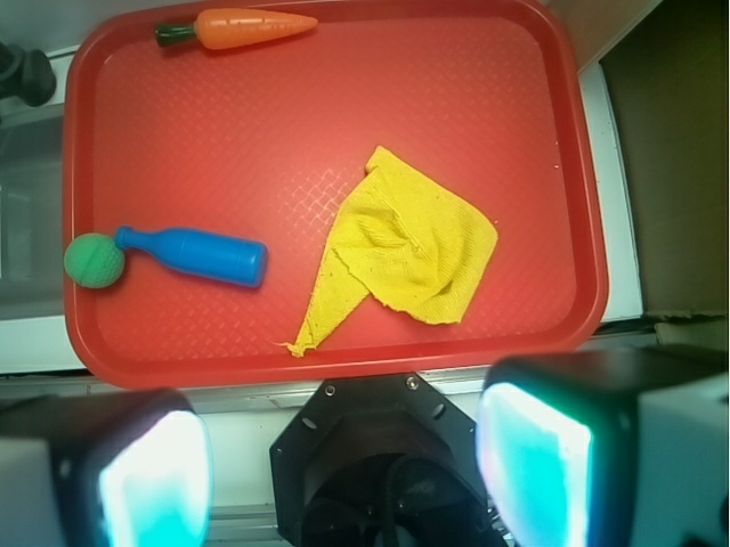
Query: how far between the smooth blue bottle located at [196, 254] and the point at [485, 46]
Result: 28cm
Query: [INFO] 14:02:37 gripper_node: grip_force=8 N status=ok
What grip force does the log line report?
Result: The log line reports a grip force of 8 N.
Query: how far away is the point at [308, 456] from the camera in this shot
Result: 26cm
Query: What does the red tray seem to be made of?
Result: Plastic
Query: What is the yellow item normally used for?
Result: Wiping and cleaning surfaces
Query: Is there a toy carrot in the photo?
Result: Yes, there is.
Query: Out of the smooth blue bottle located at [196, 254] and the point at [485, 46], which one is the farther away?
Result: The point at [485, 46]
